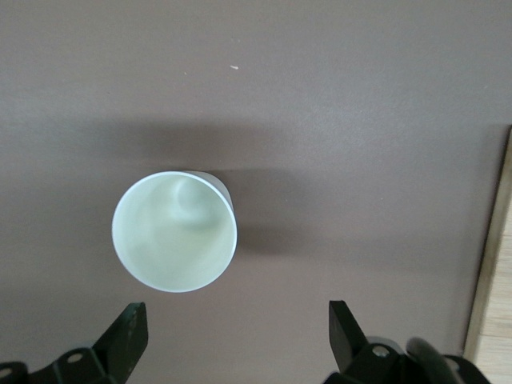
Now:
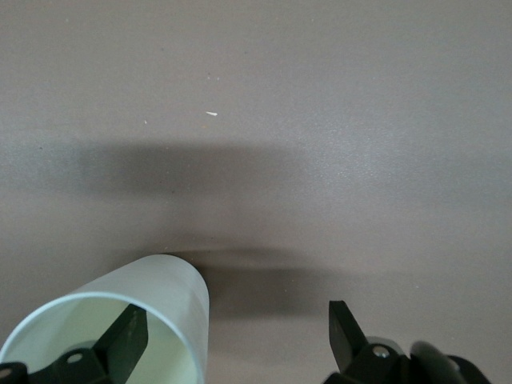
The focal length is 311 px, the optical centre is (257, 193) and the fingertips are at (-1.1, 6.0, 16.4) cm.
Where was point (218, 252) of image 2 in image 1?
[238, 171]
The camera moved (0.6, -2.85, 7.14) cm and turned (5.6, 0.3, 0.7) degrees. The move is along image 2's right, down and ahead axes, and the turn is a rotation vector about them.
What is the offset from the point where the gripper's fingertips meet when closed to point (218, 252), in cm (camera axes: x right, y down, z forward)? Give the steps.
In image 1: (238, 171)
Lens distortion: small
Without the rotation = (238, 171) rotated by (-5.6, -0.3, -0.7) degrees = (236, 202)
Parallax in y = 202 − 252 = -50 px
Pixels from centre = 202 − 193 = 9 px
Depth = (focal length × move down − pixels from centre × move ahead) ÷ parallax = (311 × (-2.85) − 9 × 7.14) ÷ (-50) = (-886.35 − 64.26) ÷ (-50) = -950.61 ÷ (-50) = 19.0 cm
Right of the camera = (x − centre x) × depth ÷ focal length = (218 − 257) × 19.0 ÷ 311 = -2.4 cm
Down from the camera = (y − centre y) × depth ÷ focal length = (252 − 193) × 19.0 ÷ 311 = 3.6 cm
Offset = (right, down, depth) − fingertips = (-2.4, 3.6, 19.0) − (-1.1, 6.0, 16.4) = (-1.3, -2.4, 2.6) cm
Between the fingers? no
